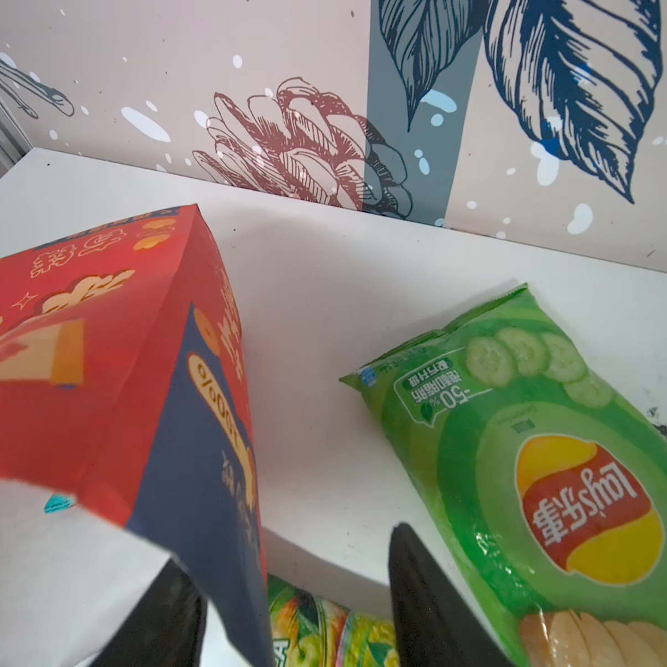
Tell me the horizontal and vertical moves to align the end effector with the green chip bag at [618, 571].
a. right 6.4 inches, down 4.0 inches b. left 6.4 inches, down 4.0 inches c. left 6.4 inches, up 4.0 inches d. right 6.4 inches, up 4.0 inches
a
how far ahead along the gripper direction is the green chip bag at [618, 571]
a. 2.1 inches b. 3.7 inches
a
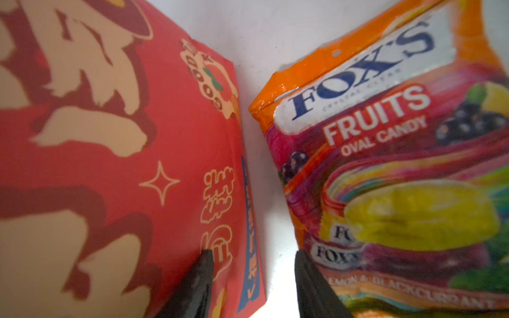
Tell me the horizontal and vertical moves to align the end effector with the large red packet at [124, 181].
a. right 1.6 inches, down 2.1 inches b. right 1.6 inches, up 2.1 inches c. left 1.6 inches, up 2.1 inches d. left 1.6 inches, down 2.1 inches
c
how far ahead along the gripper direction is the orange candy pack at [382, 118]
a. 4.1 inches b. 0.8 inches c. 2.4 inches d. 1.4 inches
b
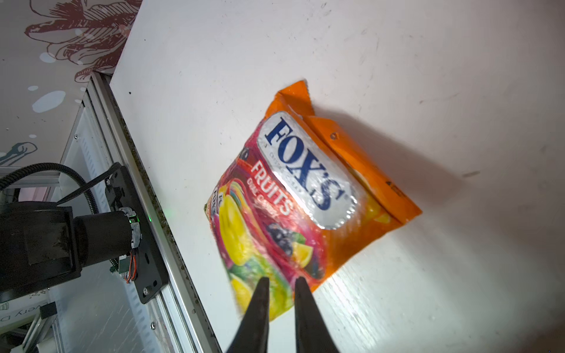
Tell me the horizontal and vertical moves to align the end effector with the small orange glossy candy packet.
right 0.6 inches, up 0.7 inches
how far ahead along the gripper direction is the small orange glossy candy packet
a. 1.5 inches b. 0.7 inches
a
